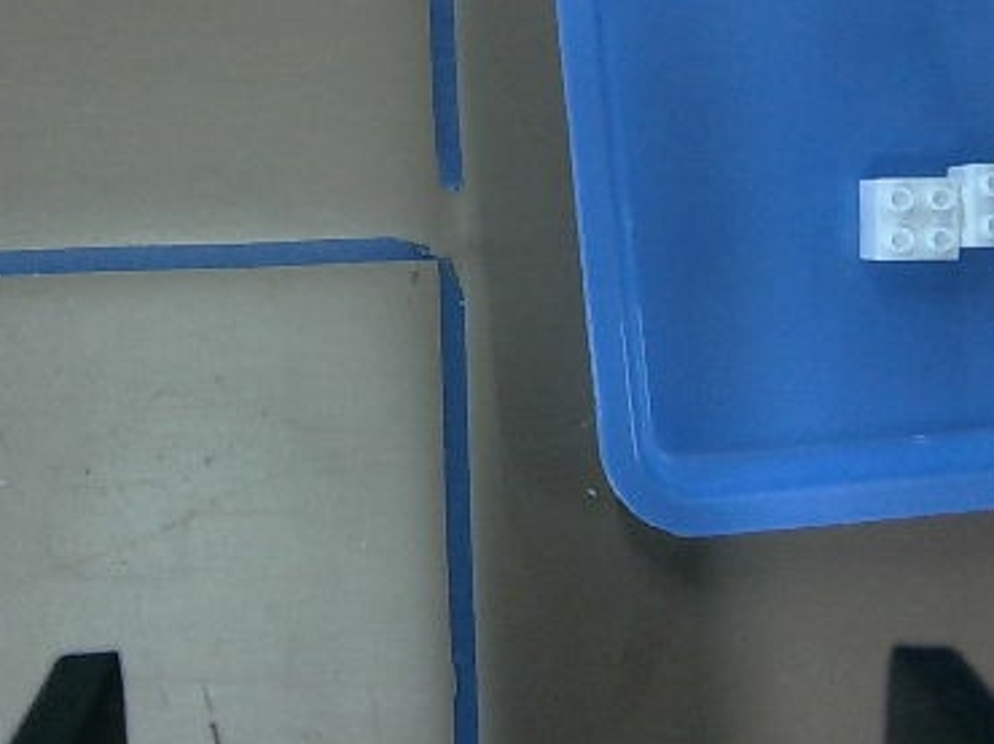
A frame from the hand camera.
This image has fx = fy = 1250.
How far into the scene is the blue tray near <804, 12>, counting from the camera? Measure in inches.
around 19.9 inches
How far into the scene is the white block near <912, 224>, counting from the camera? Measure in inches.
around 19.2 inches
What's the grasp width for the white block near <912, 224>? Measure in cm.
around 3.8 centimeters
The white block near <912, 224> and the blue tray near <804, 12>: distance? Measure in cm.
around 9.5 centimeters
